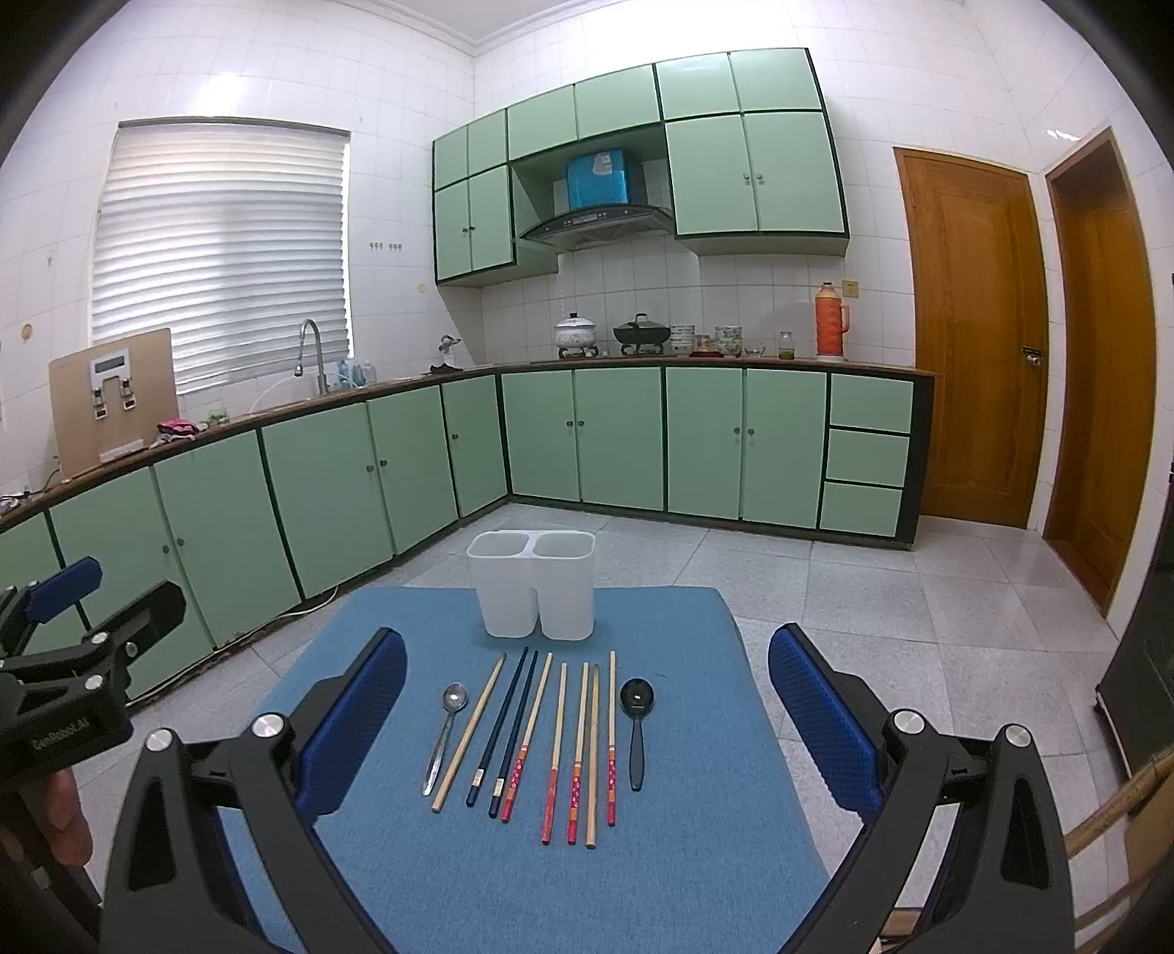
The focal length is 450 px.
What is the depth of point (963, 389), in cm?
168.3
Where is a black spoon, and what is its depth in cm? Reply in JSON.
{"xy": [637, 693], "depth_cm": 43.6}
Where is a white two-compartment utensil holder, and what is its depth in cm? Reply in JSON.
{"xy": [527, 574], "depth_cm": 52.2}
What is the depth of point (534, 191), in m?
2.240
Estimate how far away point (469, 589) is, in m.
0.684
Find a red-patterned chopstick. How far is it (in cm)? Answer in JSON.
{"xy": [515, 776], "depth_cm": 34.5}
